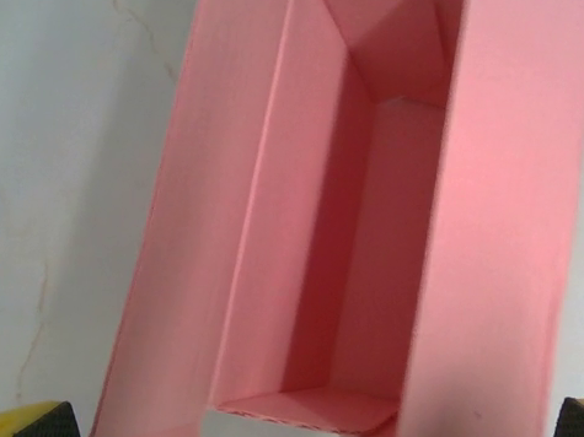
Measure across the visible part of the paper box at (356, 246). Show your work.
Actual size: about 10.5 cm
Opposite edges: (149, 221), (565, 273)
Apparent size = sqrt((565 - 149)^2 + (273 - 221)^2) = 419 px
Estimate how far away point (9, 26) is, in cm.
28.4
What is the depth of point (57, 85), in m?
0.27
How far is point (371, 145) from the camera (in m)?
0.23
